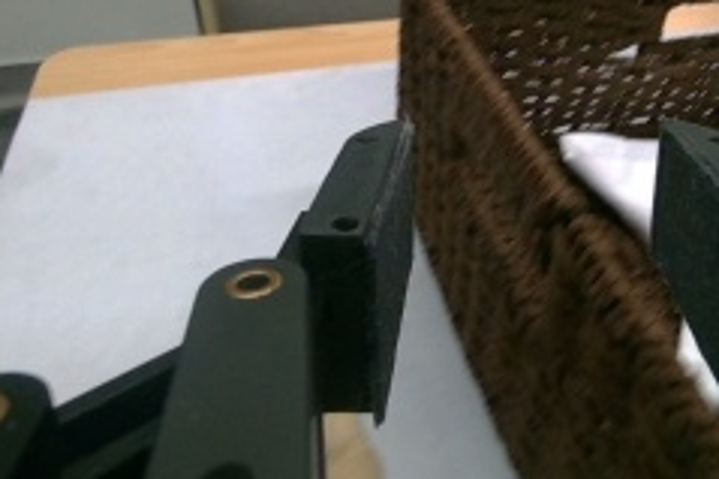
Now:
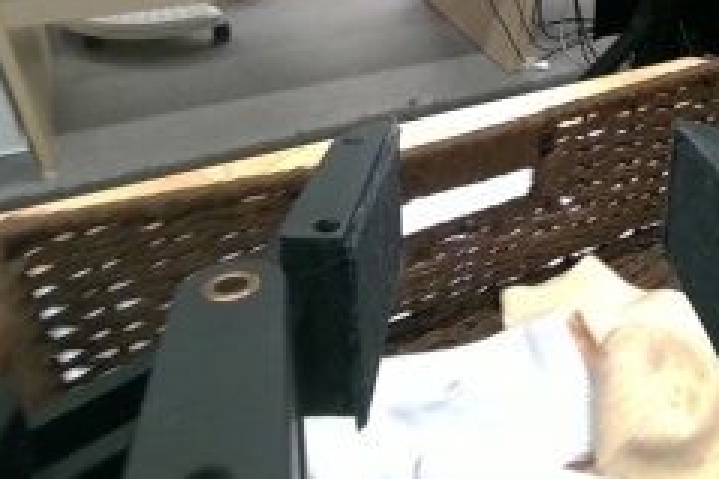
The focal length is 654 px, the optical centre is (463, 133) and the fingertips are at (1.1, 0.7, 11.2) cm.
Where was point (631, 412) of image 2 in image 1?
out of view
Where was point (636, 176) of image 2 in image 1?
out of view
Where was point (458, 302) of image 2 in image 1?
[690, 116]
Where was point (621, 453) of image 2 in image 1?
out of view
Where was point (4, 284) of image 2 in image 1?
out of view
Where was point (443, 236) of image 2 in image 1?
[693, 48]
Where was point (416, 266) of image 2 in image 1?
[669, 69]
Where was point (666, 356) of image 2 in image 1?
out of view
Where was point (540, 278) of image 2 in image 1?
out of view
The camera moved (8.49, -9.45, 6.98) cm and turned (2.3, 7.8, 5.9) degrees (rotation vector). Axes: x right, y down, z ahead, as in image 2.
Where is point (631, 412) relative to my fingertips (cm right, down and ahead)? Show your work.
Same point in image 1: out of view, so can't triangulate
Estimated depth: about 26.4 cm
Right of the camera = (x - centre x) * depth / focal length = (631 - 463) * 26.4 / 654 = 6.8 cm
Down from the camera = (y - centre y) * depth / focal length = (412 - 133) * 26.4 / 654 = 11.3 cm
From the fingertips = (right, down, depth) - fingertips = (6.8, 11.3, 26.4) - (1.1, 0.7, 11.2) = (5.7, 10.6, 15.2) cm
Would the fingertips close on that exact spot? no
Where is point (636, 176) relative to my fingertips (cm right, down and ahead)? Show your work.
Same point in image 1: out of view, so can't triangulate
Estimated depth: about 36.7 cm
Right of the camera = (x - centre x) * depth / focal length = (636 - 463) * 36.7 / 654 = 9.7 cm
Down from the camera = (y - centre y) * depth / focal length = (176 - 133) * 36.7 / 654 = 2.4 cm
From the fingertips = (right, down, depth) - fingertips = (9.7, 2.4, 36.7) - (1.1, 0.7, 11.2) = (8.6, 1.7, 25.5) cm
Would the fingertips close on that exact spot? no
